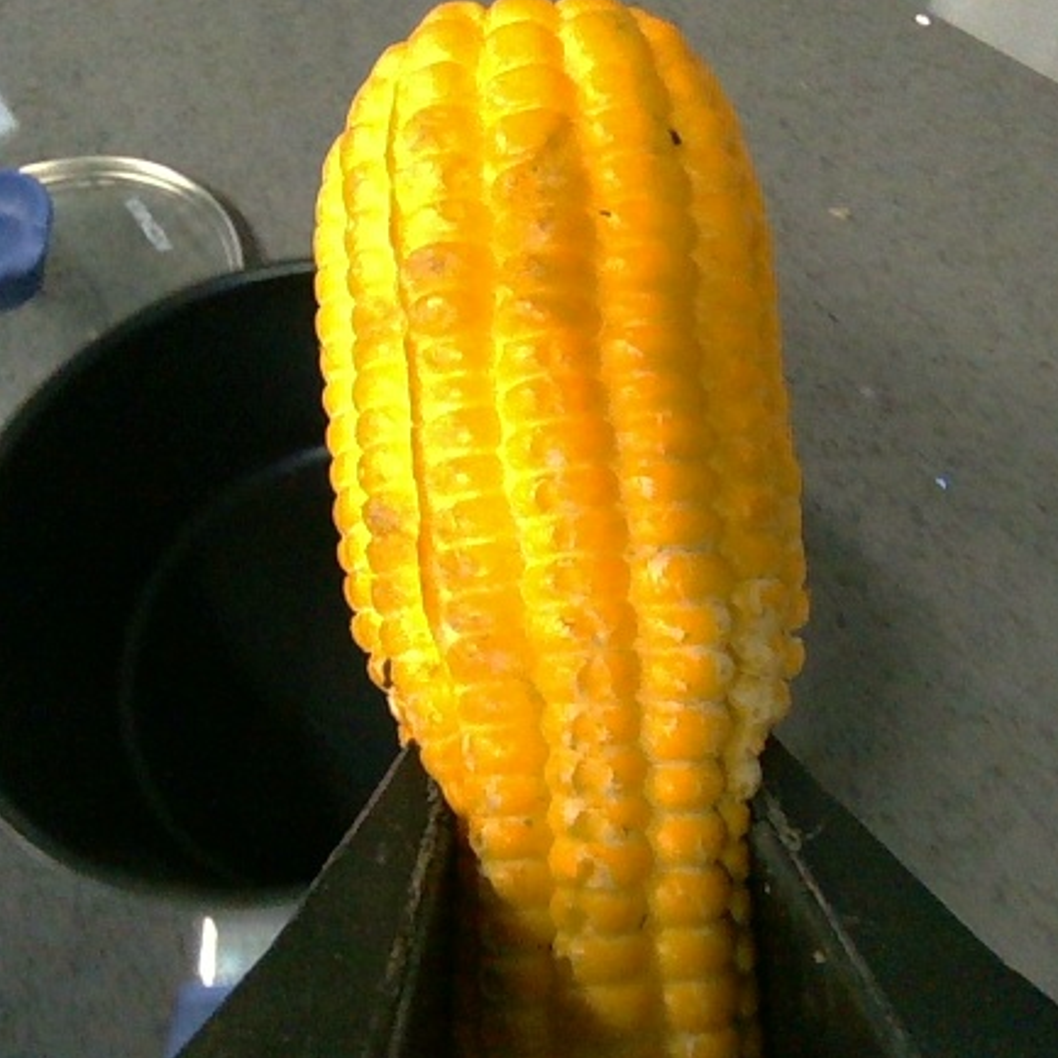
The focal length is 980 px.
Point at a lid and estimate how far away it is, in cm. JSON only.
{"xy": [25, 262], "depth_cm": 32.2}
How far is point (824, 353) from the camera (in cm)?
34.3
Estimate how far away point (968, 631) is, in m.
0.291
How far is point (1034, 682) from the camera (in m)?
0.281
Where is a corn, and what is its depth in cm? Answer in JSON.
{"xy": [568, 475], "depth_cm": 8.1}
